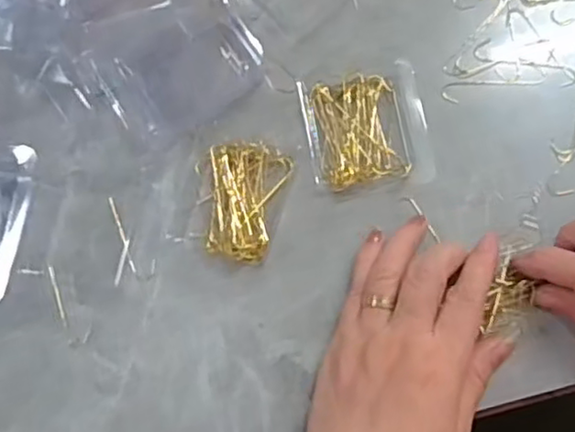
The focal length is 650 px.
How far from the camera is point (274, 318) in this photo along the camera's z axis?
1.224ft

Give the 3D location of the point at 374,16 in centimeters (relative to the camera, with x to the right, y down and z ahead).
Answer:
(5.6, -12.8, 41.2)

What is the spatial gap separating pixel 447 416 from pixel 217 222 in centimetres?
16.5

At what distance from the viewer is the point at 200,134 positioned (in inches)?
16.07

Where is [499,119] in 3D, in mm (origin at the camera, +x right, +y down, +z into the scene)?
(127, -58, 382)

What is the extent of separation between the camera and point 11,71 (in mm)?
430

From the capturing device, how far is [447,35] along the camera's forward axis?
1.315 feet

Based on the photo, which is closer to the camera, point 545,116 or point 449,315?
point 449,315

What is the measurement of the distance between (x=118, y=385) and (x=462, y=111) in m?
0.25

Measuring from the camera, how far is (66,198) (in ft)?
1.34

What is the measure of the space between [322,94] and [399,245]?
0.10 meters

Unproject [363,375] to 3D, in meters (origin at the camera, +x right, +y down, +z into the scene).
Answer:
(0.038, 0.079, 0.325)

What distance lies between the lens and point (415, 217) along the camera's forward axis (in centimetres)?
37.0

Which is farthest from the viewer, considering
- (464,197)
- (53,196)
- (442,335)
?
(53,196)

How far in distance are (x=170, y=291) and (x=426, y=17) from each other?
230 millimetres

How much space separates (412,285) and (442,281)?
0.054 ft

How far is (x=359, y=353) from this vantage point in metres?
0.33

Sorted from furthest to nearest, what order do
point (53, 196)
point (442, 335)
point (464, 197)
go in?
point (53, 196) > point (464, 197) > point (442, 335)

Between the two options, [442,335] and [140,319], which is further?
[140,319]

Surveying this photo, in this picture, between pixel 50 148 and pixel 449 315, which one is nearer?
pixel 449 315

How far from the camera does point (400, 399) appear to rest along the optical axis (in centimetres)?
31.2

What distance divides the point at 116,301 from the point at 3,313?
0.06 metres

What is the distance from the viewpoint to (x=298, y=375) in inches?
14.29
